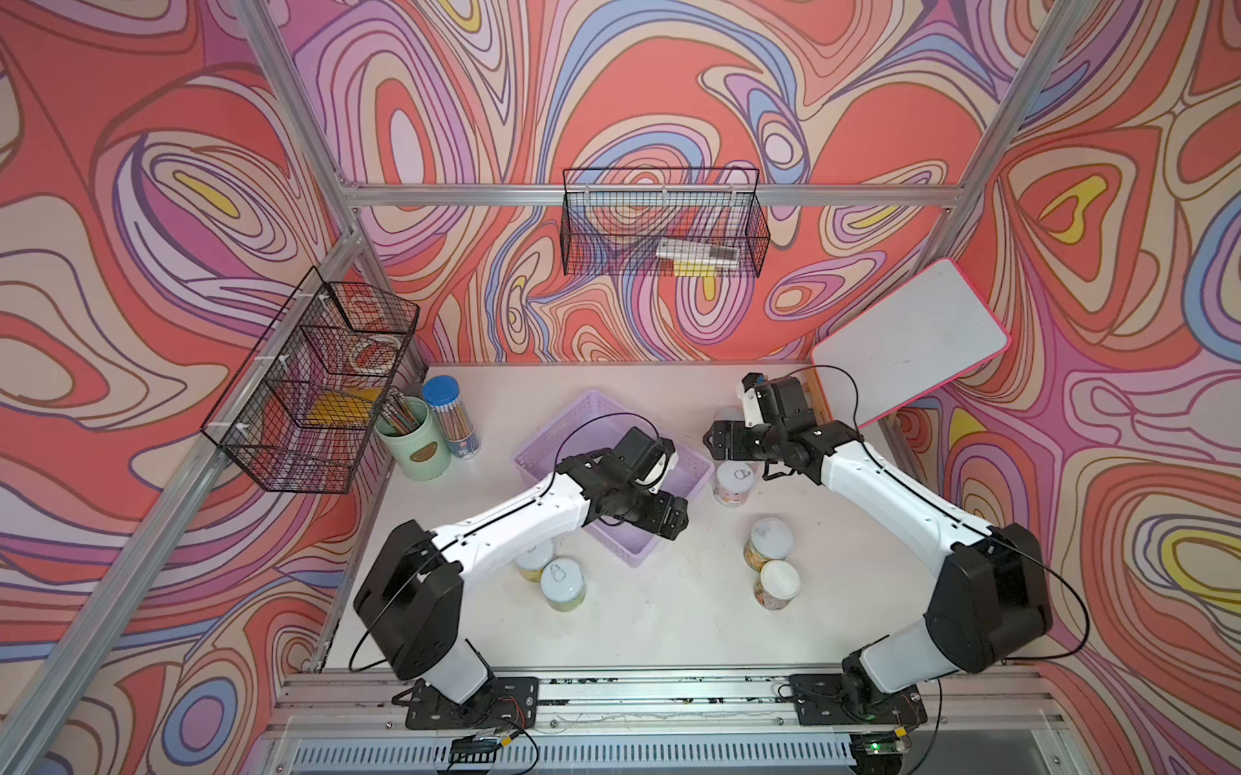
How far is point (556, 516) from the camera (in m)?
0.537
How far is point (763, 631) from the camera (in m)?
0.831
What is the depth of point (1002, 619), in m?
0.451
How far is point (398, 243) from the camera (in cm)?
99.5
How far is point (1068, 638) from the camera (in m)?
0.721
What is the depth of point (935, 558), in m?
0.472
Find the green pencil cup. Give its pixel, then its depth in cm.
(407, 429), 93.9 cm
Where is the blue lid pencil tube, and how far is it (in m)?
(443, 394), 0.906 m
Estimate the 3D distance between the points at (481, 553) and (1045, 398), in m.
0.871
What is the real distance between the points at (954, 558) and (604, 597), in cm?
57.8
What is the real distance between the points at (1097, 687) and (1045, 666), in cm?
7.3
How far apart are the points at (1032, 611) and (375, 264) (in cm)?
118.7
